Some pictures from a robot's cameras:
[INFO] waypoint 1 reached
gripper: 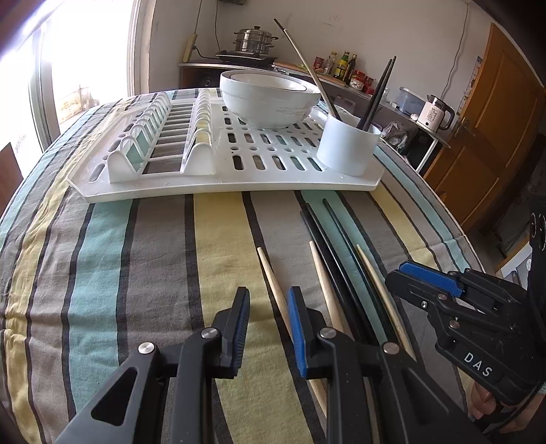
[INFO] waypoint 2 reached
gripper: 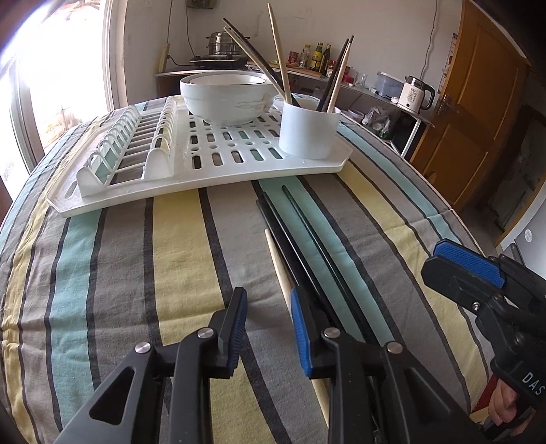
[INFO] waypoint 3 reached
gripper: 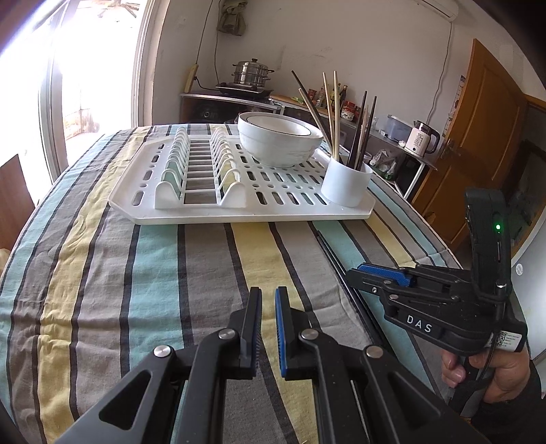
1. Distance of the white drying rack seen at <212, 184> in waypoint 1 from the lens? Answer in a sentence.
Looking through the camera, the white drying rack seen at <212, 184> in waypoint 1 is about 16.9 cm away.
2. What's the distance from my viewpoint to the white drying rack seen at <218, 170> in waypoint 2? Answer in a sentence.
In camera coordinates, the white drying rack seen at <218, 170> in waypoint 2 has a depth of 19.9 cm.
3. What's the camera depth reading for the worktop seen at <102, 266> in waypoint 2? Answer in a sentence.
The worktop seen at <102, 266> in waypoint 2 sits 12.4 cm from the camera.
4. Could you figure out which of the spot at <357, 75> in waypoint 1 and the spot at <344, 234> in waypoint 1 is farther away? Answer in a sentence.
Of the spot at <357, 75> in waypoint 1 and the spot at <344, 234> in waypoint 1, the more distant from the viewpoint is the spot at <357, 75> in waypoint 1.
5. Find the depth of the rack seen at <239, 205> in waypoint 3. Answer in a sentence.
The estimated depth of the rack seen at <239, 205> in waypoint 3 from the camera is 24.5 cm.
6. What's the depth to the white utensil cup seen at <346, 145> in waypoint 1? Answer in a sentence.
Along the camera's viewing axis, the white utensil cup seen at <346, 145> in waypoint 1 is 20.7 cm out.
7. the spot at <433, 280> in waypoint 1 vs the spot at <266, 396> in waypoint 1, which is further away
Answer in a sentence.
Depth comparison of the spot at <433, 280> in waypoint 1 and the spot at <266, 396> in waypoint 1: the farther is the spot at <433, 280> in waypoint 1.
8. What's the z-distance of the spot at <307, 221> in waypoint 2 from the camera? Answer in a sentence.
The distance from the camera to the spot at <307, 221> in waypoint 2 is 17.9 cm.
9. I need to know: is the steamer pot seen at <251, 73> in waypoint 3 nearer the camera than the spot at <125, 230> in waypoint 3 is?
no
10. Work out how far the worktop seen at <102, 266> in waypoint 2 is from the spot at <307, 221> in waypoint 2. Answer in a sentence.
The distance of the worktop seen at <102, 266> in waypoint 2 from the spot at <307, 221> in waypoint 2 is about 17.6 cm.
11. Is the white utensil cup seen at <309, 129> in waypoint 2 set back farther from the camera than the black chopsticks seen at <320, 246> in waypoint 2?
yes
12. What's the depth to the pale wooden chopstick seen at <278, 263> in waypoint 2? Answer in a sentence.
Seen from the camera, the pale wooden chopstick seen at <278, 263> in waypoint 2 lies at a depth of 14.8 cm.
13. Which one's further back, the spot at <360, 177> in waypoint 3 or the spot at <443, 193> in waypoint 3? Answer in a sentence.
Seen from the camera, of the spot at <360, 177> in waypoint 3 and the spot at <443, 193> in waypoint 3 the further one is the spot at <443, 193> in waypoint 3.
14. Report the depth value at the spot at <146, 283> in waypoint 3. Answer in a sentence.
Relative to the camera, the spot at <146, 283> in waypoint 3 sits at a depth of 15.8 cm.
